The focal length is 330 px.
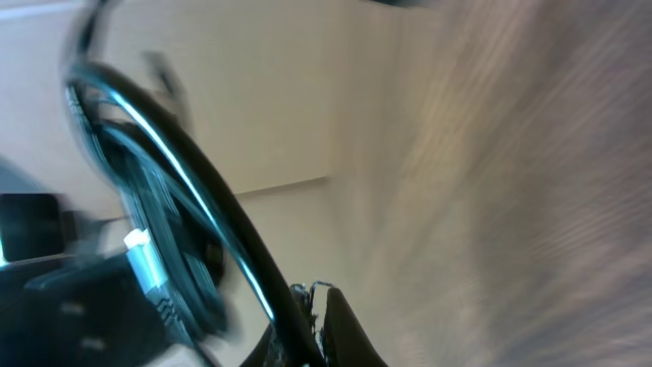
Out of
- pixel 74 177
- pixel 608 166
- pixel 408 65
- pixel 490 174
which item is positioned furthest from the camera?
pixel 74 177

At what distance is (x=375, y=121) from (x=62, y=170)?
80.5 centimetres

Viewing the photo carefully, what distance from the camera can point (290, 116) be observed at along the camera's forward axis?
0.844 m

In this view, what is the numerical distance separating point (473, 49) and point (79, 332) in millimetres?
281

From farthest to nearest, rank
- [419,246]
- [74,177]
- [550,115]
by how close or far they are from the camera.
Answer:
[74,177]
[419,246]
[550,115]

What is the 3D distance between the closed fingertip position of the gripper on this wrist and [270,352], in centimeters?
3.6

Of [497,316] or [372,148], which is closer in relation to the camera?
[497,316]

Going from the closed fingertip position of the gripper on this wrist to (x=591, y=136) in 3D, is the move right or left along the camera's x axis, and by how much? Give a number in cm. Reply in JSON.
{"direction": "right", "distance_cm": 12.3}

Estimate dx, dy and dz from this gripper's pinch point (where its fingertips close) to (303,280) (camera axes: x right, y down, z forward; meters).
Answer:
(-0.062, 0.271, 0.929)

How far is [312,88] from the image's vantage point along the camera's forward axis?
77.6 centimetres

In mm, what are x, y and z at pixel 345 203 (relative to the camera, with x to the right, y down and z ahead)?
(56, 52, 810)

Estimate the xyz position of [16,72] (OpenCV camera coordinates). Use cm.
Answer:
(-53.8, -19.2, 57.6)

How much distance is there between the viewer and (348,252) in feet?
3.162

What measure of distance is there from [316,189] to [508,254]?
3.152ft

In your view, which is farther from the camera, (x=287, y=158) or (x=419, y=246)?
(x=287, y=158)

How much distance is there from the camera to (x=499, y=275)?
246 mm

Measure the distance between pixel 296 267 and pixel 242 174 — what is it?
0.336 meters

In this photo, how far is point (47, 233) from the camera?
0.685 feet

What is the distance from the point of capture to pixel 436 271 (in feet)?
1.184

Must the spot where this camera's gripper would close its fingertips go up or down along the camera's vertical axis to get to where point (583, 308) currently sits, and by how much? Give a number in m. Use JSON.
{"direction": "down", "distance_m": 0.033}

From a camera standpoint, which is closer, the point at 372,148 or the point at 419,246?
the point at 419,246

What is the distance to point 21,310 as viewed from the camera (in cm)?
16.3

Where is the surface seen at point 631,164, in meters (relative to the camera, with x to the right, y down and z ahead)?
(0.128, -0.007, 0.136)

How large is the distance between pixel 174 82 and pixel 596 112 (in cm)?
69.9

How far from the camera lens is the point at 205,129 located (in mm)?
812

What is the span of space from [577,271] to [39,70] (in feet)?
2.612

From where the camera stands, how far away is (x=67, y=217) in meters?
0.225
